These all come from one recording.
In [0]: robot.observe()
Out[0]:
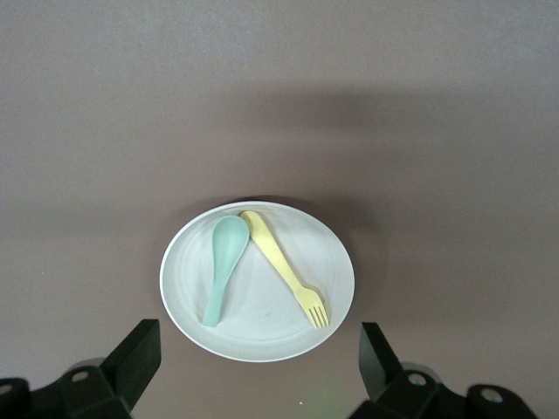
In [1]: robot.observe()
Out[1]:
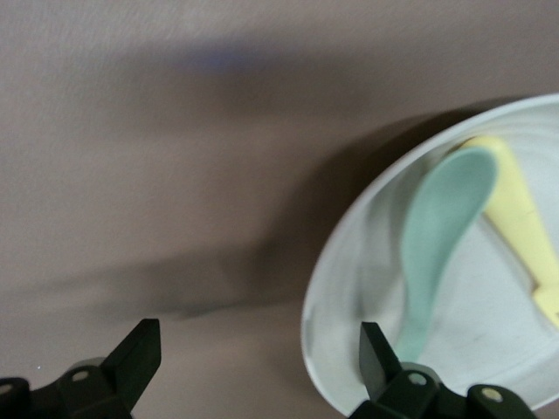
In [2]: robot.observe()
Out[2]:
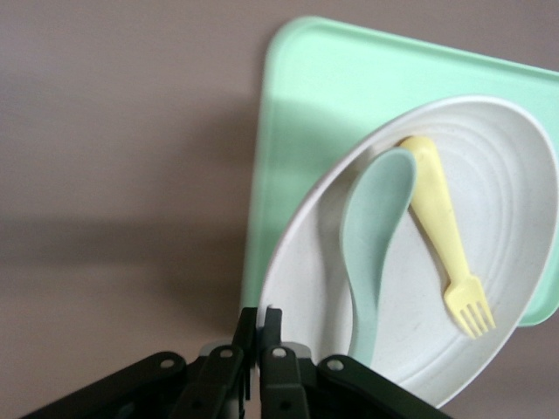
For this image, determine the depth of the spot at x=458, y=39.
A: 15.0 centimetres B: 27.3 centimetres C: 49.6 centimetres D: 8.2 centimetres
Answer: B
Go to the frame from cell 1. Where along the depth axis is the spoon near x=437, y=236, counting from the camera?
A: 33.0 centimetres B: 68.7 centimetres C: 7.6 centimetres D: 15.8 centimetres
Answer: D
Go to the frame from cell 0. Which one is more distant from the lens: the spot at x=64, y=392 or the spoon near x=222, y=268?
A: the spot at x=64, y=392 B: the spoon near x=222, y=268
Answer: B
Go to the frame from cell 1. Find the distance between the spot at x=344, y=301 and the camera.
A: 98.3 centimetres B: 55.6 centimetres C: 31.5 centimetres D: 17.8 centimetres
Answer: D
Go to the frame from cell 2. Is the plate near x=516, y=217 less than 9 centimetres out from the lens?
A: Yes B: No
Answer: B
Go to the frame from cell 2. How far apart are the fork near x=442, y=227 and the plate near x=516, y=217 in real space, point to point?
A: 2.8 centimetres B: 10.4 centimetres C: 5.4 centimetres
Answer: C
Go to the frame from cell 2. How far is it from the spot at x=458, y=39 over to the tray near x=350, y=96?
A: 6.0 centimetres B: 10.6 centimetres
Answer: B
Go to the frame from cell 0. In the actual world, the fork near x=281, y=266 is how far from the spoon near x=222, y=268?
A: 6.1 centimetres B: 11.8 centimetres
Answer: A
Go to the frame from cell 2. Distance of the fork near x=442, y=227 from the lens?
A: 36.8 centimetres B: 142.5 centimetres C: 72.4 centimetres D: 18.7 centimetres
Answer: D
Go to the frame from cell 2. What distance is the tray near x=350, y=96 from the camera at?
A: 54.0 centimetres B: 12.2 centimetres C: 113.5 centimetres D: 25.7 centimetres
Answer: D
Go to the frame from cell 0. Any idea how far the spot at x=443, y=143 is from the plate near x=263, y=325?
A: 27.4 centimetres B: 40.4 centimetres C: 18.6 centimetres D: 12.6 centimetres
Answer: A
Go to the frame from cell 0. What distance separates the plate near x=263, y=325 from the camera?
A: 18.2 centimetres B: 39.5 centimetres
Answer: B
